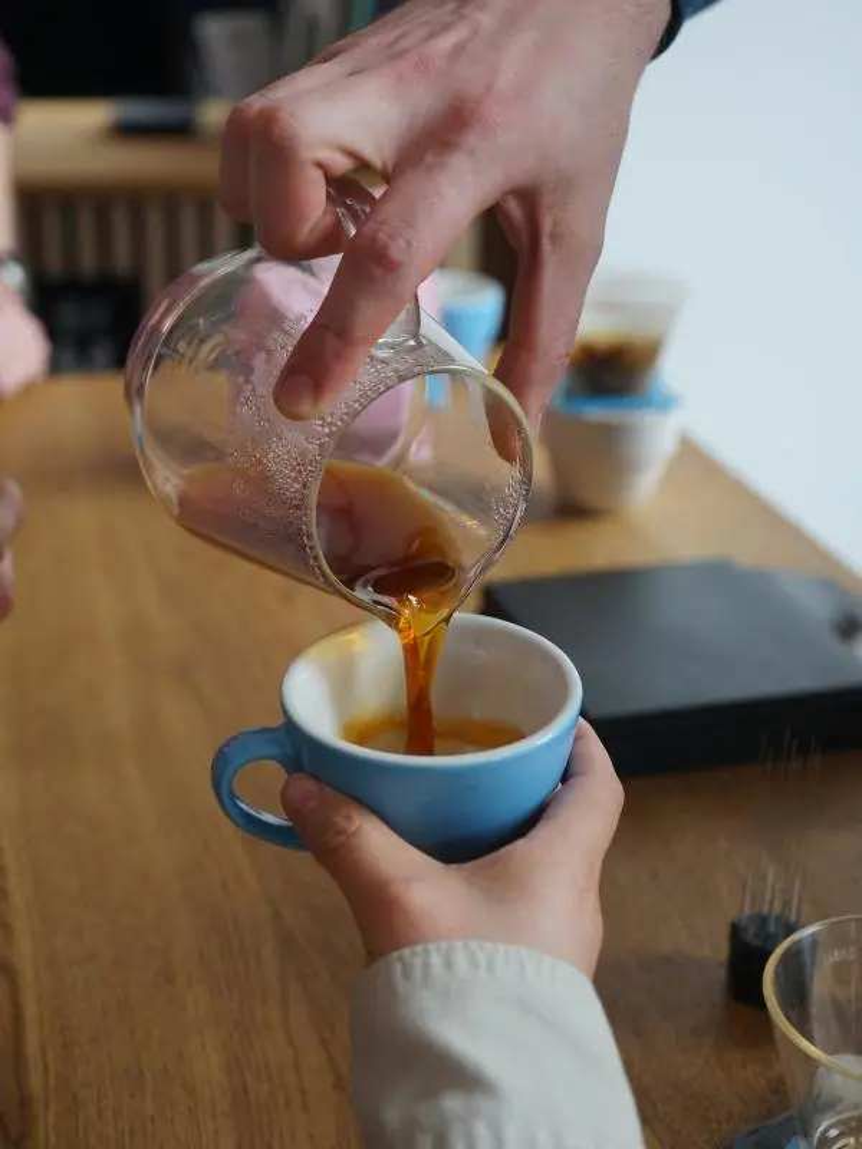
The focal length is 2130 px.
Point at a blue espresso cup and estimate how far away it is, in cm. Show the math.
Position in the image: (411, 782)
Edges: (213, 759), (578, 718)
Span in pixels = √((578 - 213)² + (759 - 718)²) = 367 px
True span ≈ 11.3 cm
Distance from the camera = focal length × true span / span in pixels = 2130 × 11.3 / 367 = 65.6 cm
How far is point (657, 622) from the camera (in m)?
0.888
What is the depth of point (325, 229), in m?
0.739
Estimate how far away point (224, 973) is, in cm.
71.7
